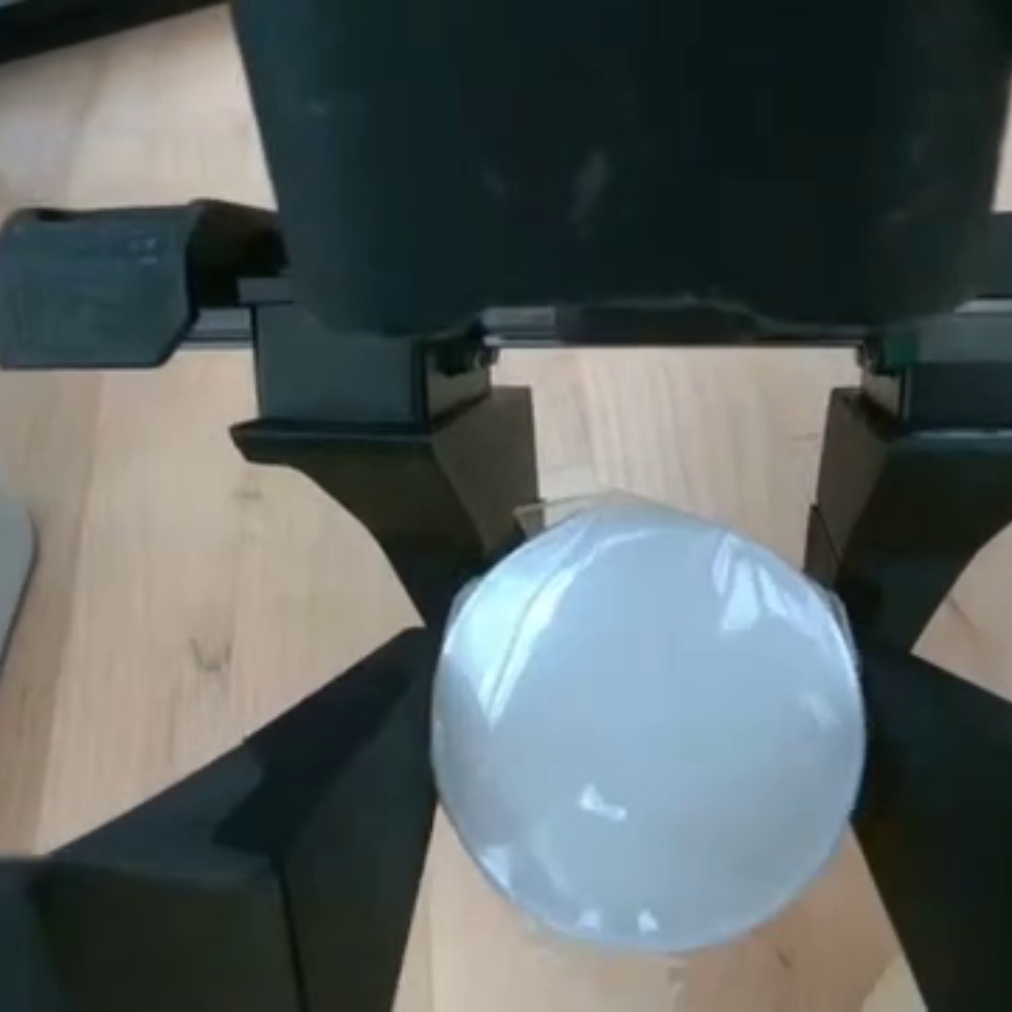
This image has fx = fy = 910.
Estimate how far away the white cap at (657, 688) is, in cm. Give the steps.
Physical size ≈ 4.4 cm
Endpoints: (606, 943), (691, 519)
Size in the image = sqrt((691 - 606)^2 + (943 - 519)^2) = 432 px
Depth = focal length * physical size / size in the image = 910 * 4.4 / 432 = 9.3 cm
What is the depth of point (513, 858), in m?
0.092
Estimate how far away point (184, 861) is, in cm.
5.7
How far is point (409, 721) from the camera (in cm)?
8.8
